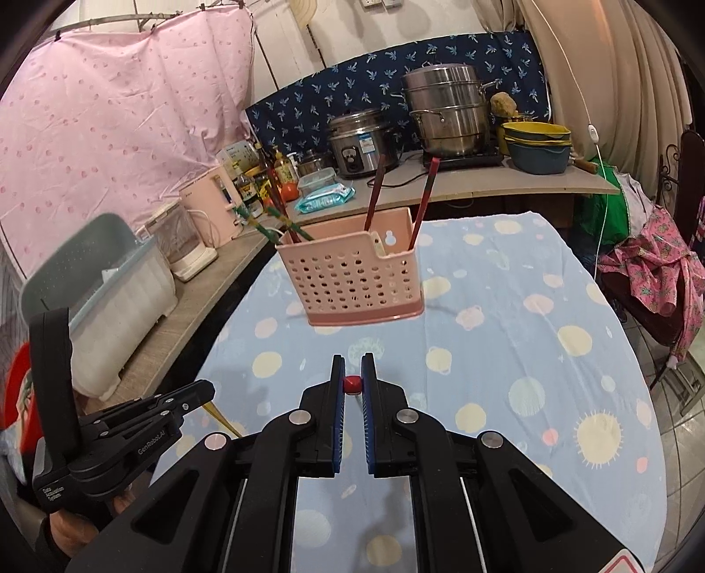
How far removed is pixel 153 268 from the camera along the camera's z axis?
50.0 centimetres

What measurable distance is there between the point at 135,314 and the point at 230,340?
0.249m

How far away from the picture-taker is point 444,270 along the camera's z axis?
46.0cm

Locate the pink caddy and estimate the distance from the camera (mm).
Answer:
(353, 274), 369 mm

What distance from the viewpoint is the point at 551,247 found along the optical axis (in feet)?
1.378

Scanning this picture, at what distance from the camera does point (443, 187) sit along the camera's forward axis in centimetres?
71.0

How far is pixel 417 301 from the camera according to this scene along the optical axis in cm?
39.5

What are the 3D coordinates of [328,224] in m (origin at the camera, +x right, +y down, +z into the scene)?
(-0.038, -0.107, 0.395)

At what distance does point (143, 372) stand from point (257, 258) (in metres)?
0.433

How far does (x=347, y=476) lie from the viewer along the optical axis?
246mm

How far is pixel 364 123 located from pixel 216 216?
2.057 feet

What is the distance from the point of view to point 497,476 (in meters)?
0.049

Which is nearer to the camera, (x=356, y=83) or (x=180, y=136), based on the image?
(x=180, y=136)

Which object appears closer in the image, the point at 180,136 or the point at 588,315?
the point at 588,315

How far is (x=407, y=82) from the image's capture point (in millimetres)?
696

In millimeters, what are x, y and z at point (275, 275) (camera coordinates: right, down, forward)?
(-181, -48, 605)

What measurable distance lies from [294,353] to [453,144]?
80.4 centimetres

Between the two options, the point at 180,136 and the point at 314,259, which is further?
the point at 180,136
